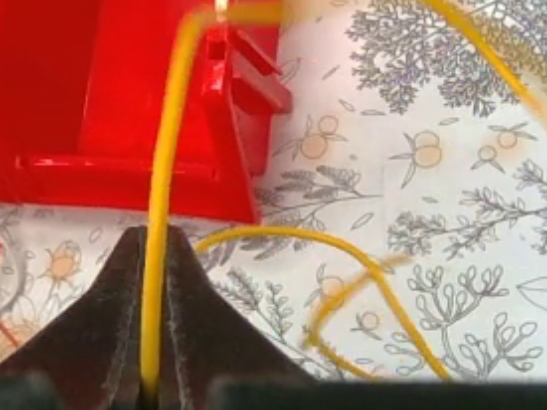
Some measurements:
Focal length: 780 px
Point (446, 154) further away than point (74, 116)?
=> nope
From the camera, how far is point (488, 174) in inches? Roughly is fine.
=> It's 12 inches away.
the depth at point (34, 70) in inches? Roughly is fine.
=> Approximately 13 inches.
